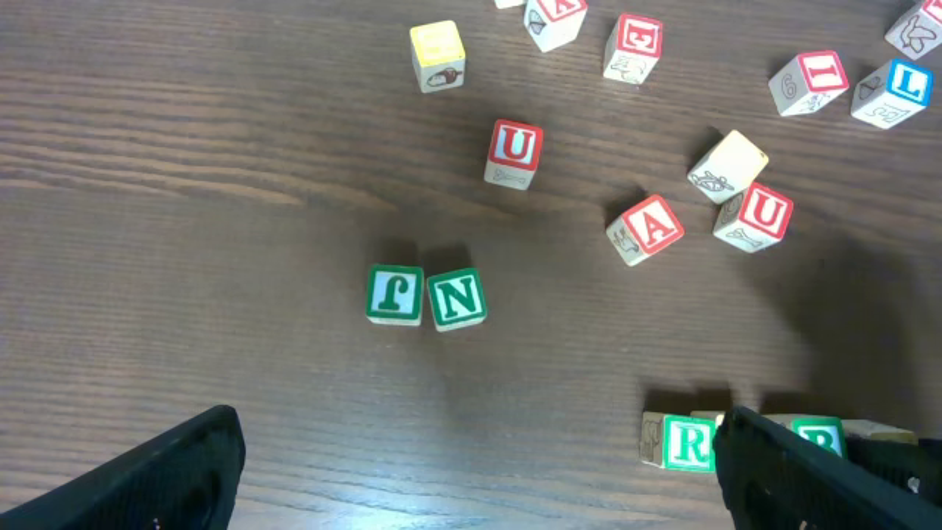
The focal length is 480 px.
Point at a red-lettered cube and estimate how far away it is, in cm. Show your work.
Pixel: (645, 228)
Endpoints: (617, 248), (671, 213)
Apparent size = sqrt((671 - 617)^2 + (248 - 213)^2) = 64 px
Actual size: about 3.8 cm
Depth = focal length * actual size / apparent size = 480 * 3.8 / 64 = 28.5 cm
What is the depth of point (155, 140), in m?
0.31
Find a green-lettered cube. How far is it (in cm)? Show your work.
Pixel: (393, 292)
Endpoints: (393, 325), (396, 266)
Apparent size = sqrt((396 - 393)^2 + (325 - 266)^2) = 59 px
Actual size: about 3.3 cm
Depth = focal length * actual size / apparent size = 480 * 3.3 / 59 = 26.8 cm
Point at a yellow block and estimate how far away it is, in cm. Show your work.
Pixel: (436, 39)
Endpoints: (416, 48), (459, 38)
Apparent size = sqrt((459 - 416)^2 + (48 - 38)^2) = 44 px
Actual size: about 2.8 cm
Depth = focal length * actual size / apparent size = 480 * 2.8 / 44 = 30.5 cm
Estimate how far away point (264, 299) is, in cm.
29.1
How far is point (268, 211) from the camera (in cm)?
30.4
